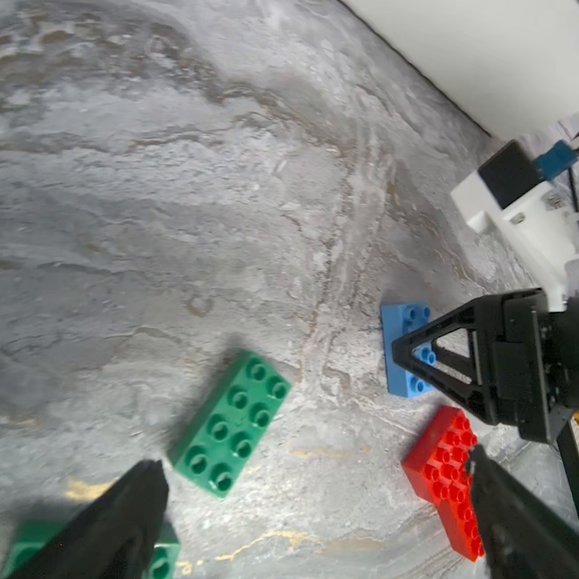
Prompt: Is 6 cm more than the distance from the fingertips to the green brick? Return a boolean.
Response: false

